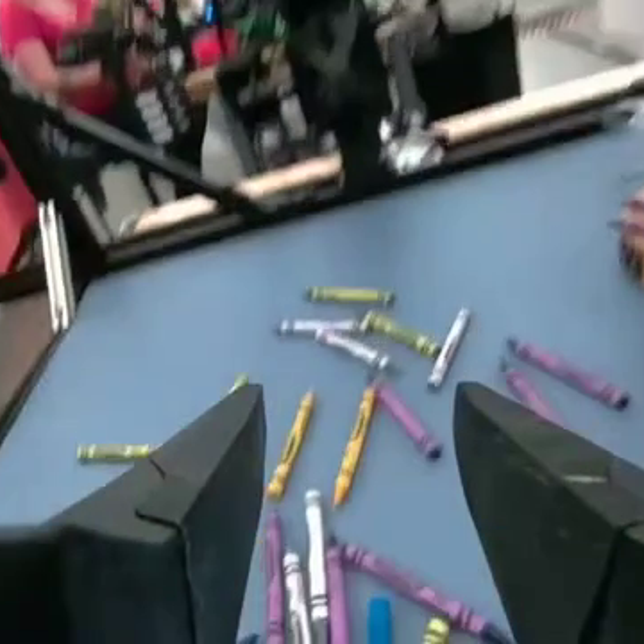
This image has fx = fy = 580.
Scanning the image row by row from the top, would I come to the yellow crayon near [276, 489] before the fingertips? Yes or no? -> No.
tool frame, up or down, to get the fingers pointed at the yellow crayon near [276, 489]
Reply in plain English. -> For pointing at the yellow crayon near [276, 489], the required vertical shift in the tool frame is down.
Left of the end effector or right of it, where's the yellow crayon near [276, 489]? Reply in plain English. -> The side of the gripper that the yellow crayon near [276, 489] is on is the left.
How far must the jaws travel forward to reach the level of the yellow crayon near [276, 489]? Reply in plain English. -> Depth-wise, along the approach, the yellow crayon near [276, 489] lies in front of the fingers by 196 millimetres.
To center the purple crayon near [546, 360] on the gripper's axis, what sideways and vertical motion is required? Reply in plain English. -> The alignment correction needed for the purple crayon near [546, 360] in the tool frame is 143 millimetres right and 98 millimetres down.
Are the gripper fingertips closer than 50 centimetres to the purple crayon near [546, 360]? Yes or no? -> Yes.
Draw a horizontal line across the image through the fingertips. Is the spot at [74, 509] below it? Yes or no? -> Yes.
